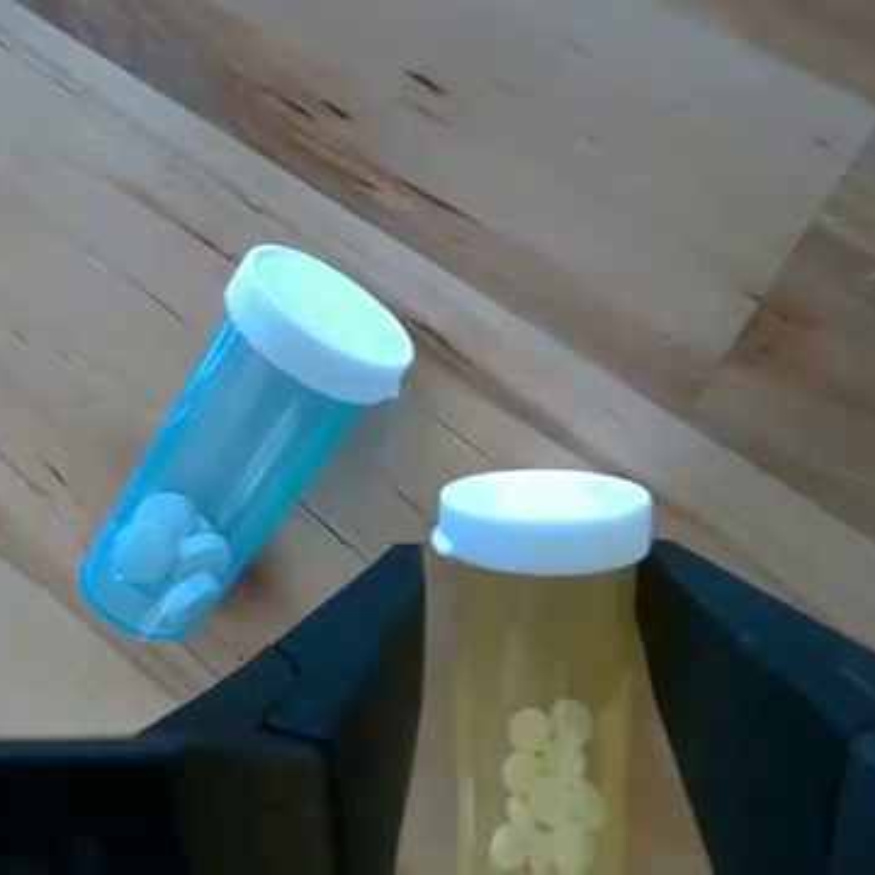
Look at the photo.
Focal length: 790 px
Prompt: What move in the plane perpendicular to the gripper's axis makes the tool tip face the pale yellow bottle @ x=540, y=543 head-on?
Response: left: 0.002 m, up: 0.011 m

Prompt: What move in the plane perpendicular to the gripper's axis makes the tool tip face the blue bottle @ x=307, y=356 head-on?
[A] left: 0.032 m, down: 0.029 m
[B] right: 0.032 m, down: 0.029 m
[C] right: 0.032 m, up: 0.029 m
[D] left: 0.032 m, up: 0.029 m
Response: [D] left: 0.032 m, up: 0.029 m

Prompt: what is distance of the blue bottle @ x=307, y=356 to the camera
[A] 0.335 m
[B] 0.185 m
[C] 0.103 m
Response: [C] 0.103 m

